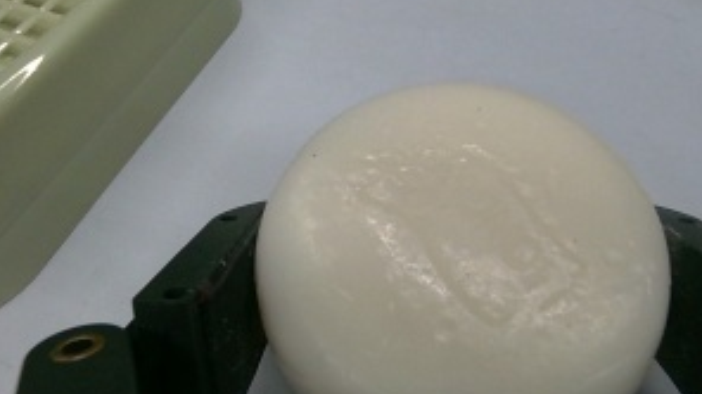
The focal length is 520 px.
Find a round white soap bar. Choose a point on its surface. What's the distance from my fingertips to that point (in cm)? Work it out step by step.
Where the fingertips would meet: at (447, 248), depth ≈ 11.2 cm
Round white soap bar: at (461, 262), depth ≈ 6.9 cm
Forward = object depth - fingertip depth = 6.9 - 11.2 = -4.3 cm
Right of the fingertips ≈ -0.2 cm
Down from the fingertips ≈ -0.1 cm
Straight-line distance = sqrt(forward^2 + right^2 + down^2) = sqrt((-4.3)^2 + (-0.2)^2 + (-0.1)^2) = 4.3 cm
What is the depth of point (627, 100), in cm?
14.3
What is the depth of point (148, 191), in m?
0.123
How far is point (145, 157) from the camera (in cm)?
12.8
